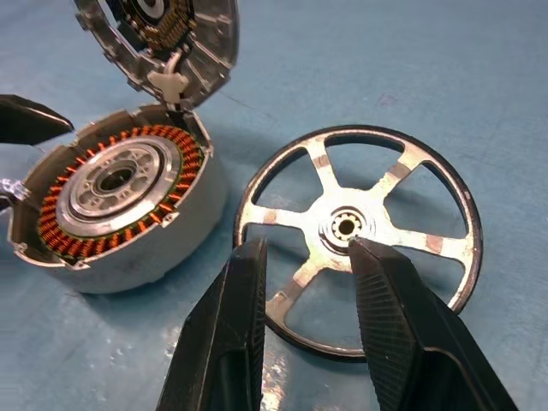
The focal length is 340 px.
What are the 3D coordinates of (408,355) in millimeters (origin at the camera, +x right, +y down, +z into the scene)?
(26, 28, 62)

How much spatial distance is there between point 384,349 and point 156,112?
16.0cm

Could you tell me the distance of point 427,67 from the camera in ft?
0.732

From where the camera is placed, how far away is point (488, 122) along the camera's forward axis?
7.42 inches

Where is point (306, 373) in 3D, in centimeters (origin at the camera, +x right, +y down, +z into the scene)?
(1.4, 6.2, 12.4)

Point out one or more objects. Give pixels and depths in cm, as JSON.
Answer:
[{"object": "spoked rotor", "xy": [356, 202], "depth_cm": 12.1}]

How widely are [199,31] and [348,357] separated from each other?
5.37 inches

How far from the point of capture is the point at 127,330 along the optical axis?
151 millimetres

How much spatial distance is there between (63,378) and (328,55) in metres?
0.255

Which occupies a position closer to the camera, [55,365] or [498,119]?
[55,365]

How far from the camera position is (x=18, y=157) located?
25.6 cm

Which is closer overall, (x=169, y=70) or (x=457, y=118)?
(x=169, y=70)

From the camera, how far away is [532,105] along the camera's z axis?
188 millimetres

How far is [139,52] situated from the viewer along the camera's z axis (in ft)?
0.539

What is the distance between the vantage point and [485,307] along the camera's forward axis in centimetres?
13.4

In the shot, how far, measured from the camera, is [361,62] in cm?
24.0

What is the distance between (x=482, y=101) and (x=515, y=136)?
0.031 metres
